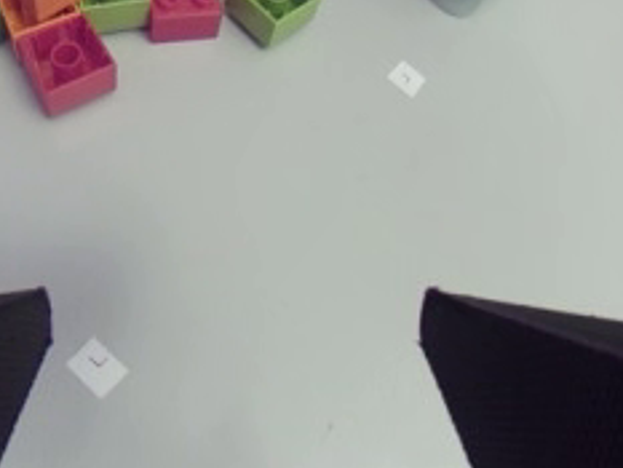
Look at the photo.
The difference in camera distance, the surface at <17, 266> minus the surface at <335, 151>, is -5.5 cm.
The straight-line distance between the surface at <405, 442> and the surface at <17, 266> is 16.5 cm.
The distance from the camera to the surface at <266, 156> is 25.7 cm.
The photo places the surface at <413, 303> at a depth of 25.2 cm.
